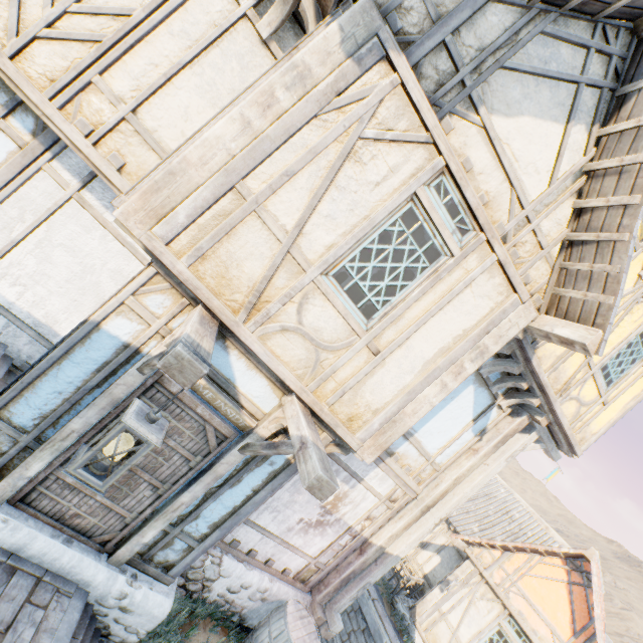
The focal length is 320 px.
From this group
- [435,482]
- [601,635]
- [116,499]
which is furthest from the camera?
[601,635]

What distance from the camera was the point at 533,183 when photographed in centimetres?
401

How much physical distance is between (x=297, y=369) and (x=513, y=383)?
4457 millimetres

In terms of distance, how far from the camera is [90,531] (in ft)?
12.3

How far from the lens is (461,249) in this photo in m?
3.77

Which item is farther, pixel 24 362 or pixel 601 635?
pixel 601 635

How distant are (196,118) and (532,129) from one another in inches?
157

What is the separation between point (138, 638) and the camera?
401cm

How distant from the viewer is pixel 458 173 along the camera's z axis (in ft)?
11.4

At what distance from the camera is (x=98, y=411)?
332 cm

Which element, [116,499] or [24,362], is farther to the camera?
[24,362]

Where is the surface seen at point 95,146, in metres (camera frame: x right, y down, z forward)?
(-2.55, -1.98, 3.63)

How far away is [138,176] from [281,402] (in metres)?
3.17

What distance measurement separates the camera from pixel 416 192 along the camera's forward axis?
3.43 metres

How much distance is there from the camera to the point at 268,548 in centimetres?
582

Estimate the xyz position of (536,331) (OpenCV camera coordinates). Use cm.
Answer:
(298, 13, 446)

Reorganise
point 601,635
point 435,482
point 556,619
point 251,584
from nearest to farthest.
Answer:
point 251,584, point 435,482, point 601,635, point 556,619

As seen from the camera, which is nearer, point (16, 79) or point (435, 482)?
point (16, 79)

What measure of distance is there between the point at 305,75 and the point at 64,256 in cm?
386

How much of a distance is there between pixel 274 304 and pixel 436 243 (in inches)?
77.3

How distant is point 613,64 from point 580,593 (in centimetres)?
1297

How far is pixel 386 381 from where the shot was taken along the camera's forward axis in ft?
13.1

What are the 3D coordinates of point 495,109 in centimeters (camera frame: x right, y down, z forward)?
(198, -241, 365)
